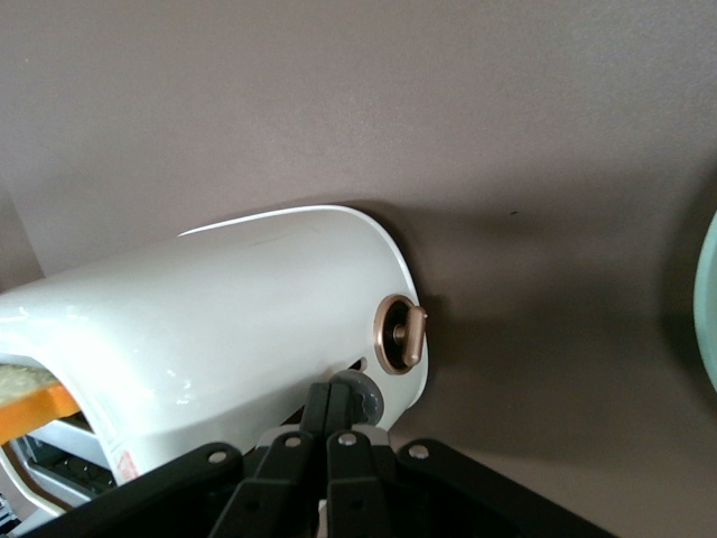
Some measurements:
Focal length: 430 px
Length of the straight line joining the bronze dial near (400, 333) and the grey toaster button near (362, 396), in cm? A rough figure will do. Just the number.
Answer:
6
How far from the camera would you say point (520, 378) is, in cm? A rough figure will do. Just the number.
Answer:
23
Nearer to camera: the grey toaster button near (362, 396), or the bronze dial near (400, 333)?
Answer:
grey toaster button
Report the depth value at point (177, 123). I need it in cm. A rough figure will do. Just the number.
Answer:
32
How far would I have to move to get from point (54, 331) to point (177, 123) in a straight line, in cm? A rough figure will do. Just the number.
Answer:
22
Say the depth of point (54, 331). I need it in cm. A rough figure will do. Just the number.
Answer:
15
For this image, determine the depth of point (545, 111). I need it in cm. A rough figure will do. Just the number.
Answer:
19
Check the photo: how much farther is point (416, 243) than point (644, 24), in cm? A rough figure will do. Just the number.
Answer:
8
